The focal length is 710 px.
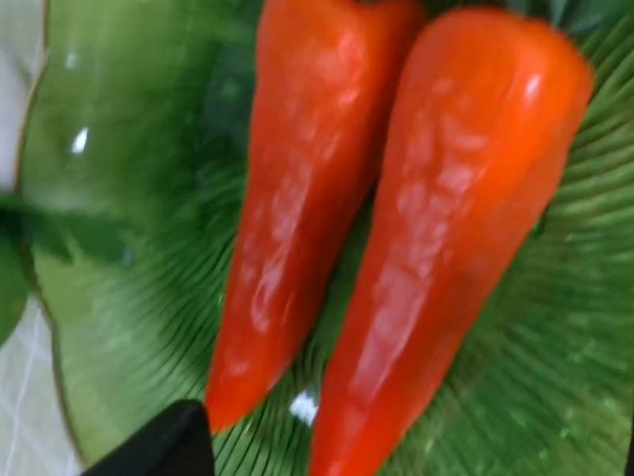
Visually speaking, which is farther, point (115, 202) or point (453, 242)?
point (115, 202)

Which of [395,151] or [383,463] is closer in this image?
[395,151]

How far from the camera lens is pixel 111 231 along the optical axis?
0.251m

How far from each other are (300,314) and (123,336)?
0.077 m

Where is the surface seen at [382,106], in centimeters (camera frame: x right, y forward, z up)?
(1.4, 15.5, 2.8)

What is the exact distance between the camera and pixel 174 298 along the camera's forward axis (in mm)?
245

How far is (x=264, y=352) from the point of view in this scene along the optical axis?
0.200 meters

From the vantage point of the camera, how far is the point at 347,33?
151 millimetres

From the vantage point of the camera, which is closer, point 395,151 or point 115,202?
point 395,151

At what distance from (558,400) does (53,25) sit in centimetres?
19.1

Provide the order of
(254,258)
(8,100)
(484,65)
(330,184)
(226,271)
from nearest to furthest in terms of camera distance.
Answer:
(484,65) → (330,184) → (254,258) → (226,271) → (8,100)

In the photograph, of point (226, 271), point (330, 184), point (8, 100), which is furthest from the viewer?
point (8, 100)

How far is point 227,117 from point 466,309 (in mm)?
114

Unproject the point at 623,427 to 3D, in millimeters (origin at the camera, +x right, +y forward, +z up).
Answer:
(67, 149, -42)

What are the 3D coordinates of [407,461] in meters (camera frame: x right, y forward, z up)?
(0.024, 0.189, -0.060)

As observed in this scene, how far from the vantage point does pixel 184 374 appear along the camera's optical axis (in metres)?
0.238

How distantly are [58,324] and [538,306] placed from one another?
159 mm

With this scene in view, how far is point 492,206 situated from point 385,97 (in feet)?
0.121

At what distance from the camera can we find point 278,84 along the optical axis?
16.4 centimetres

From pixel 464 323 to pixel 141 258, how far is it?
133 millimetres

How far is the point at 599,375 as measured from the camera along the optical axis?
0.154 metres

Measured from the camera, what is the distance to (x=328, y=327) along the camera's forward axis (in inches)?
8.13

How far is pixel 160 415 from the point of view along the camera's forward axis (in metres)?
0.111
